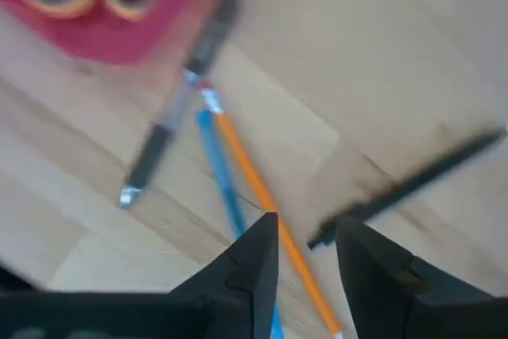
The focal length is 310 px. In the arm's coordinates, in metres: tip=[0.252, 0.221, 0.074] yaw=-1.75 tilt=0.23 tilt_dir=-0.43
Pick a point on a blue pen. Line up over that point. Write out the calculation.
Blue pen: pixel (221, 179)
Going straight down, the gripper lands at: (285, 184)
Error right in the picture ≈ -0.039 m
Error up in the picture ≈ 0.004 m
Picture right, in the arm's axes = (cos(yaw), sin(yaw)) = (cos(-1.75), sin(-1.75)) = (-0.178, -0.984)
Picture up, in the arm's axes = (-sin(yaw), cos(yaw)) = (0.984, -0.178)
Move = error right × picture right + error up × picture up = -0.039 × (-0.178, -0.984) + 0.004 × (0.984, -0.178) = (0.011, 0.038) m
Goal = tip + move = (0.252, 0.221) + (0.011, 0.038) = (0.263, 0.259) m
Length of the move = √(0.011² + 0.038²) = 0.040 m
Lined up before moving (within 0.02 m)? 0.040 ≥ 0.02, so no
